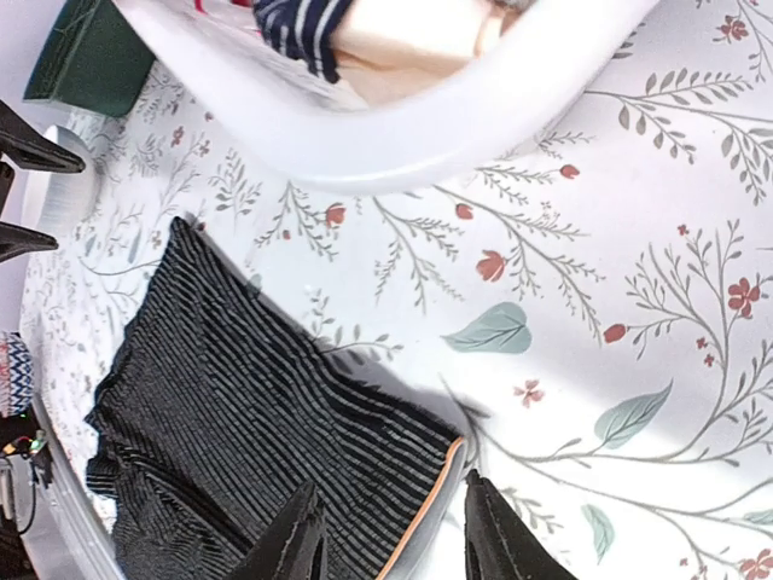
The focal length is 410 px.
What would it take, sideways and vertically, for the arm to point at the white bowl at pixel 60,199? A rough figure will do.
In the wrist camera view, aligning the jaws with the white bowl at pixel 60,199 takes a move of 30 centimeters left and 4 centimeters up.
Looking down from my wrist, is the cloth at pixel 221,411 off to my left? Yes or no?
yes
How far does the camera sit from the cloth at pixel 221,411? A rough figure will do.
The camera sees the cloth at pixel 221,411 at a depth of 21 centimeters.
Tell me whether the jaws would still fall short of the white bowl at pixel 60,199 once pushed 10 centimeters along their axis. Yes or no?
yes
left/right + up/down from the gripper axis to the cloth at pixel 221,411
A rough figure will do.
The sideways and vertical offset from the gripper's axis to the cloth at pixel 221,411 is 9 centimeters left and 6 centimeters down.
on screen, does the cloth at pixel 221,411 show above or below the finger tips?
In the frame, the cloth at pixel 221,411 is above the finger tips.
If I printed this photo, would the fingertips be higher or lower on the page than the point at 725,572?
The fingertips are higher in the photo.
